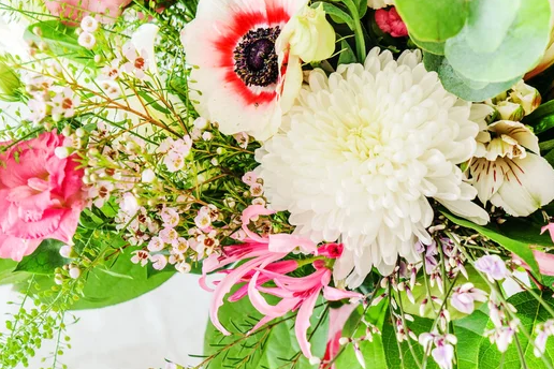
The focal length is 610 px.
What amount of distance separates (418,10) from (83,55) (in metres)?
0.26

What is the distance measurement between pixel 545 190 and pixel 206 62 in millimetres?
233

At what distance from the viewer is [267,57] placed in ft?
1.35

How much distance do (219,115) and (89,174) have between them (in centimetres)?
9

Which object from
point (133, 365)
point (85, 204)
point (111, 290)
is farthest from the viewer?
point (133, 365)

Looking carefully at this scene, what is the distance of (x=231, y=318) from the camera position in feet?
1.89

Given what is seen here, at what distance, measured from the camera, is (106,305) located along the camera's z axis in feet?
1.93

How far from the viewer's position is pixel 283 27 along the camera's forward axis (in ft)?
1.21

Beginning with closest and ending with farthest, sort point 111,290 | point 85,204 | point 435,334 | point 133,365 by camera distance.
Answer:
1. point 435,334
2. point 85,204
3. point 111,290
4. point 133,365

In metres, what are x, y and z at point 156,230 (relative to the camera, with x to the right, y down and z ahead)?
(-0.08, 0.03, 0.43)

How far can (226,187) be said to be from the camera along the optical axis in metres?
0.45

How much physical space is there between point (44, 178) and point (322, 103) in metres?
0.19

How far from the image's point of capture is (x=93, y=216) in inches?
18.2

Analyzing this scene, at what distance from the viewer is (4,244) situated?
0.41 m

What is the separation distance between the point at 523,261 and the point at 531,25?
0.14 meters

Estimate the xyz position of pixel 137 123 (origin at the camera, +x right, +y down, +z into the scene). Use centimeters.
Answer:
(-10, -4, 42)

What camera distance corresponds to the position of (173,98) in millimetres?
448

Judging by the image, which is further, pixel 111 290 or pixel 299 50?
pixel 111 290

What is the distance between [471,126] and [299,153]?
0.11m

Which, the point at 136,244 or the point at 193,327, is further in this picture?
the point at 193,327

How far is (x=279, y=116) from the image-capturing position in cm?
38

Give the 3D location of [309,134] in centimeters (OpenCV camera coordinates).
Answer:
(2, -3, 39)
